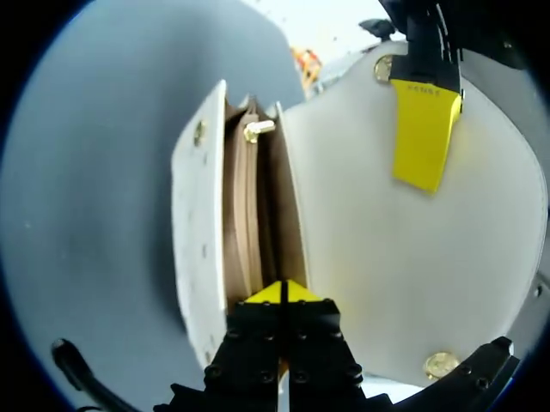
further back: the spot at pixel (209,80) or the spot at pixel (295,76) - The spot at pixel (295,76).
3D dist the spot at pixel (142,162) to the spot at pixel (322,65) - 139.7 inches.
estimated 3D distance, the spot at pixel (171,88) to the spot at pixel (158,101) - 1.2 inches.
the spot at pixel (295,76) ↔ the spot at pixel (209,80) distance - 15.0 inches.
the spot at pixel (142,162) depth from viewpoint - 5.4 inches.
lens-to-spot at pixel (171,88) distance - 6.3 inches.
